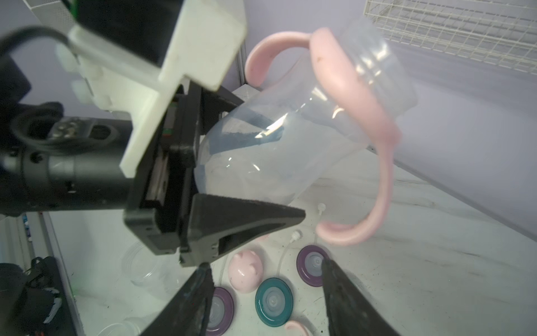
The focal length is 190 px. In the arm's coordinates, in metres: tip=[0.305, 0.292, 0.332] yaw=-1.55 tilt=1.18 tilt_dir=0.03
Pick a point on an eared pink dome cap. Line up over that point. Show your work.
Eared pink dome cap: pixel (245, 273)
Spot straight below the gripper: (270, 319)
Gap right in the image ≈ -0.044 m
Gap up in the image ≈ 0.059 m
Image right, in the arm's axes = (cos(yaw), sin(yaw)) = (cos(-1.55), sin(-1.55)) = (0.021, -1.000)
Image up, in the arm's axes = (-sin(yaw), cos(yaw)) = (1.000, 0.021)
Move = gap right × image right + gap up × image up = -0.044 × (0.021, -1.000) + 0.059 × (1.000, 0.021) = (0.058, 0.045) m
Goal = tip + move = (0.305, 0.292) + (0.058, 0.045) = (0.363, 0.337) m
Length of the move = √(0.058² + 0.045²) = 0.073 m
Lined up already (within 0.02 m)? 0.073 ≥ 0.02, so no
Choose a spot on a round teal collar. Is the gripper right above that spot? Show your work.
Round teal collar: pixel (273, 301)
Spot straight below the gripper: (270, 319)
Gap right in the image ≈ 0.005 m
Gap up in the image ≈ 0.023 m
Image right, in the arm's axes = (cos(yaw), sin(yaw)) = (cos(-1.55), sin(-1.55)) = (0.021, -1.000)
Image up, in the arm's axes = (-sin(yaw), cos(yaw)) = (1.000, 0.021)
Move = gap right × image right + gap up × image up = 0.005 × (0.021, -1.000) + 0.023 × (1.000, 0.021) = (0.023, -0.005) m
Goal = tip + move = (0.305, 0.292) + (0.023, -0.005) = (0.328, 0.287) m
Length of the move = √(0.023² + (-0.005)²) = 0.024 m
Lined up (within 0.02 m)? 0.024 ≥ 0.02, so no
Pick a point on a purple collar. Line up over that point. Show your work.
Purple collar: pixel (312, 266)
Spot straight below the gripper: (270, 319)
Gap right in the image ≈ 0.082 m
Gap up in the image ≈ 0.076 m
Image right, in the arm's axes = (cos(yaw), sin(yaw)) = (cos(-1.55), sin(-1.55)) = (0.021, -1.000)
Image up, in the arm's axes = (-sin(yaw), cos(yaw)) = (1.000, 0.021)
Move = gap right × image right + gap up × image up = 0.082 × (0.021, -1.000) + 0.076 × (1.000, 0.021) = (0.078, -0.080) m
Goal = tip + move = (0.305, 0.292) + (0.078, -0.080) = (0.383, 0.212) m
Length of the move = √(0.078² + (-0.080)²) = 0.112 m
Lined up already (within 0.02 m)? 0.112 ≥ 0.02, so no
